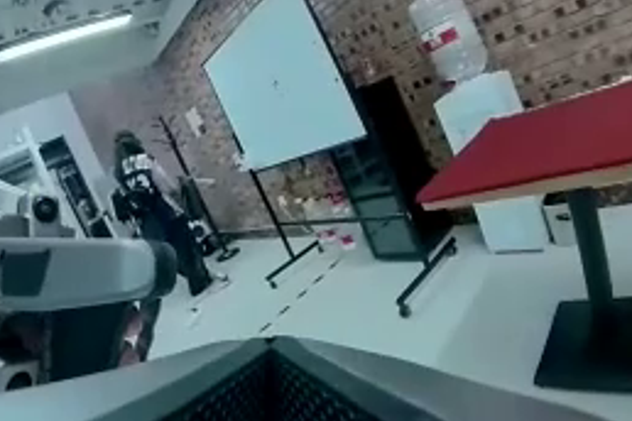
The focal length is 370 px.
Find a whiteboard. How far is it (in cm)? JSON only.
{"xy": [275, 81], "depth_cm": 210.9}
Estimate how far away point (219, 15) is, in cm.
320.1
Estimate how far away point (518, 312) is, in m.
1.264
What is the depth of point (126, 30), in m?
3.994
